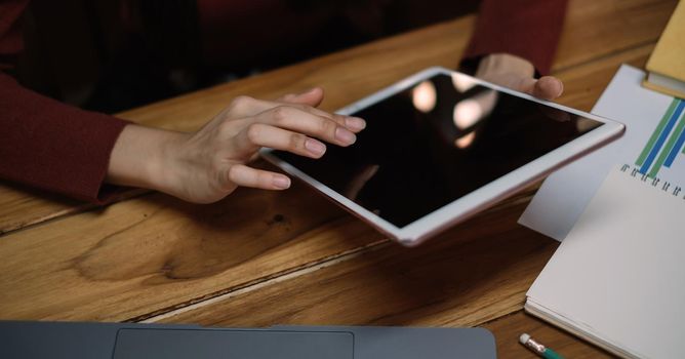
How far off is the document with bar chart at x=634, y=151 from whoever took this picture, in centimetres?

About 74.4 cm from the camera.

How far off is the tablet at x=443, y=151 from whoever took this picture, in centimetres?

About 67.4 cm from the camera.

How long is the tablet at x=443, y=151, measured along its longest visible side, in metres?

Probably 0.242 m.

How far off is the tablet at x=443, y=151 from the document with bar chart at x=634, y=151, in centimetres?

That's roughly 16.8 cm.

